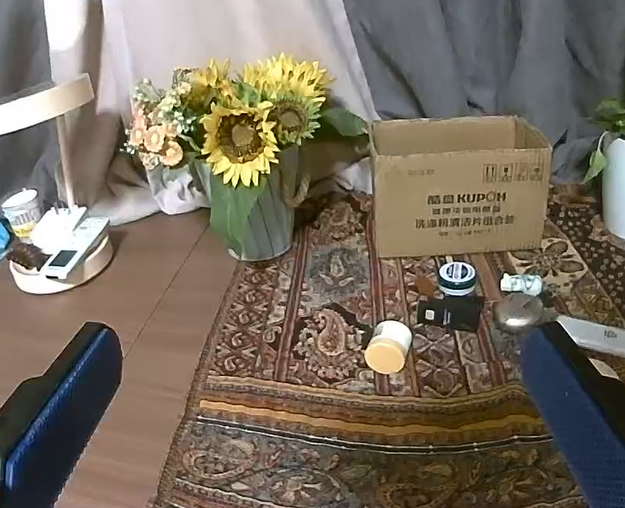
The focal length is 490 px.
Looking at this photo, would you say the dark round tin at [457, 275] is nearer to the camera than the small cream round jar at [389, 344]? no
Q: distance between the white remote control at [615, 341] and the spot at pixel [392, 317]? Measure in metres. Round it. ~0.25 m
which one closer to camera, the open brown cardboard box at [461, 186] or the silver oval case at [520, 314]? the silver oval case
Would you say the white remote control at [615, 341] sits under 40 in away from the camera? yes
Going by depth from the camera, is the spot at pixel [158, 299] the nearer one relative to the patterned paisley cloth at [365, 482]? no
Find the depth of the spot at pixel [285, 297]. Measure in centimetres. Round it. ~59 cm
